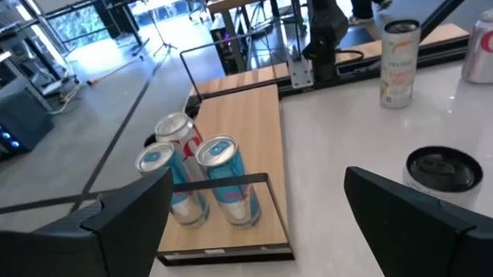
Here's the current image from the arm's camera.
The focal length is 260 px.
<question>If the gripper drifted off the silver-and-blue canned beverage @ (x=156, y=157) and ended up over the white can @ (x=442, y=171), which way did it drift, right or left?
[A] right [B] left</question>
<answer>[A]</answer>
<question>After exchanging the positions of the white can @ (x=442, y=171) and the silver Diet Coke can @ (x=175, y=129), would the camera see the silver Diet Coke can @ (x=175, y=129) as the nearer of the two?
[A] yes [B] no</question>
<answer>[A]</answer>
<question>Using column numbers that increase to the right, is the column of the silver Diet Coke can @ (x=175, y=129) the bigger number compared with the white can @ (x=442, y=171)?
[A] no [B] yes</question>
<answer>[A]</answer>
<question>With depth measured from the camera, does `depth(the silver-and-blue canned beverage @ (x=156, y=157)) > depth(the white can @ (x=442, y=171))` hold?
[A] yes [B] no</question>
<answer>[A]</answer>
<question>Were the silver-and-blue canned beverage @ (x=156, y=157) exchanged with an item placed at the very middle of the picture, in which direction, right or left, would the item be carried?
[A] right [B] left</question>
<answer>[B]</answer>
